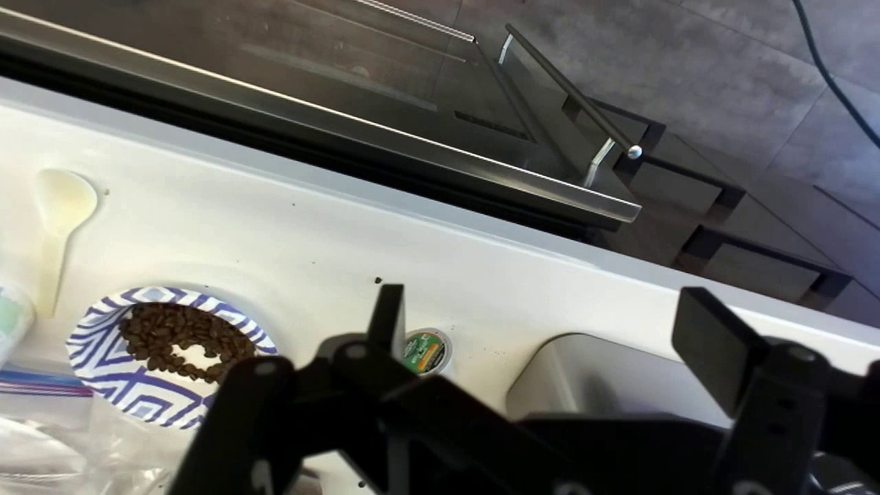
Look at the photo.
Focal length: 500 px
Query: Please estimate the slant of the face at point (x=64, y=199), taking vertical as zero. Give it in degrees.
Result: 87
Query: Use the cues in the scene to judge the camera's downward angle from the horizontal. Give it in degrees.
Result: 57
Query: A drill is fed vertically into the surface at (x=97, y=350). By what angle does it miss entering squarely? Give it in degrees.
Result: 60
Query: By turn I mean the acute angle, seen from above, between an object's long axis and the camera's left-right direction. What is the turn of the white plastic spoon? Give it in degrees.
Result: 67
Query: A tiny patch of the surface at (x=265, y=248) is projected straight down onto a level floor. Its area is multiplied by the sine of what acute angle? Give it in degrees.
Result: 90
